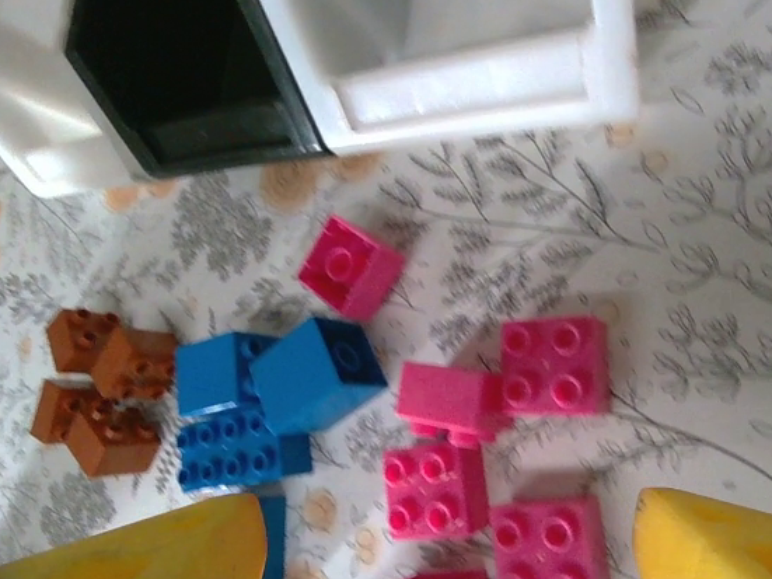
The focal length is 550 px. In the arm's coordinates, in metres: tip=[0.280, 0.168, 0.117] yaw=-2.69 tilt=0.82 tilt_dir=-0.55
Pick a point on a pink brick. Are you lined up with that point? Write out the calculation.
Pink brick: pixel (555, 356)
Where the gripper would land if lowered vertically: (601, 477)
Offset right in the image ≈ -0.006 m
Offset up in the image ≈ 0.038 m
Image right, in the arm's axes = (cos(yaw), sin(yaw)) = (cos(-2.69), sin(-2.69)) = (-0.900, -0.436)
Image up, in the arm's axes = (-sin(yaw), cos(yaw)) = (0.436, -0.900)
Move = offset right × image right + offset up × image up = -0.006 × (-0.900, -0.436) + 0.038 × (0.436, -0.900) = (0.022, -0.032) m
Goal = tip + move = (0.280, 0.168) + (0.022, -0.032) = (0.302, 0.136) m
Distance to move = √(0.022² + (-0.032)²) = 0.039 m
Lined up (within 0.02 m)? 0.039 ≥ 0.02, so no
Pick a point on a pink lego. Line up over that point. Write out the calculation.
Pink lego: pixel (436, 492)
Where the gripper would land if lowered vertically: (601, 477)
Offset right in the image ≈ -0.052 m
Offset up in the image ≈ -0.005 m
Image right, in the arm's axes = (cos(yaw), sin(yaw)) = (cos(-2.69), sin(-2.69)) = (-0.900, -0.436)
Image up, in the arm's axes = (-sin(yaw), cos(yaw)) = (0.436, -0.900)
Move = offset right × image right + offset up × image up = -0.052 × (-0.900, -0.436) + (-0.005) × (0.436, -0.900) = (0.045, 0.027) m
Goal = tip + move = (0.280, 0.168) + (0.045, 0.027) = (0.325, 0.195) m
Distance to move = √(0.045² + 0.027²) = 0.052 m
Lined up to begin with (within 0.02 m)? 0.052 ≥ 0.02, so no
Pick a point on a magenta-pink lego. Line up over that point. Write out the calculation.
Magenta-pink lego: pixel (548, 541)
Where the gripper would land if lowered vertically: (601, 477)
Offset right in the image ≈ -0.012 m
Offset up in the image ≈ -0.018 m
Image right, in the arm's axes = (cos(yaw), sin(yaw)) = (cos(-2.69), sin(-2.69)) = (-0.900, -0.436)
Image up, in the arm's axes = (-sin(yaw), cos(yaw)) = (0.436, -0.900)
Move = offset right × image right + offset up × image up = -0.012 × (-0.900, -0.436) + (-0.018) × (0.436, -0.900) = (0.003, 0.021) m
Goal = tip + move = (0.280, 0.168) + (0.003, 0.021) = (0.283, 0.189) m
Distance to move = √(0.003² + 0.021²) = 0.021 m
Lined up to begin with (within 0.02 m)? 0.021 ≥ 0.02, so no
